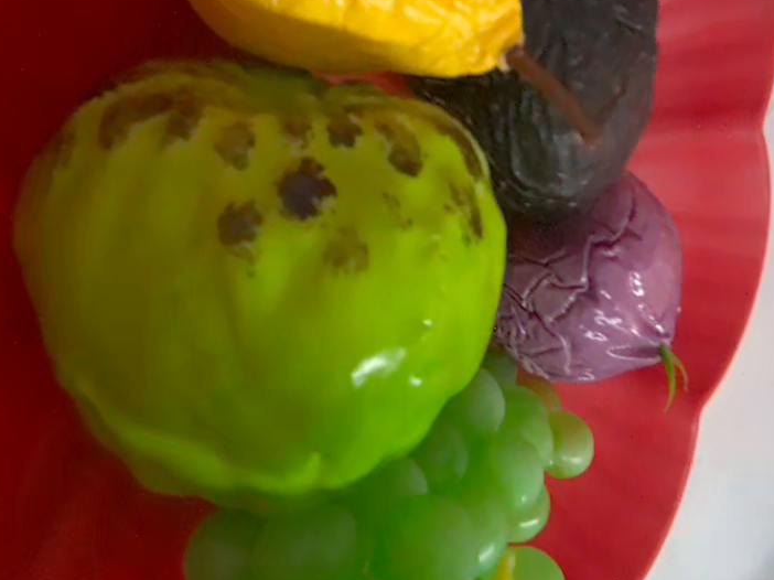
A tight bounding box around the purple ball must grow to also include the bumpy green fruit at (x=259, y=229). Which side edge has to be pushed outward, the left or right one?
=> Left.
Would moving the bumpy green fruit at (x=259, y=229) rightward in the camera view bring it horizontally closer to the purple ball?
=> Yes.
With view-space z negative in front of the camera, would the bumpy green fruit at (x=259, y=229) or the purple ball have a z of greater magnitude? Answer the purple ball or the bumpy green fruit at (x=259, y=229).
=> The purple ball.
